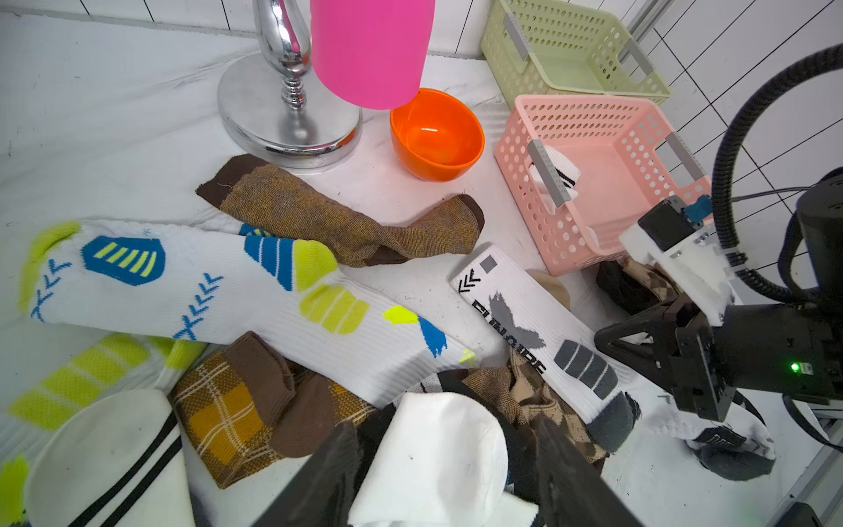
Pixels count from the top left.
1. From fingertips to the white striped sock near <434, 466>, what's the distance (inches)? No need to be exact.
5
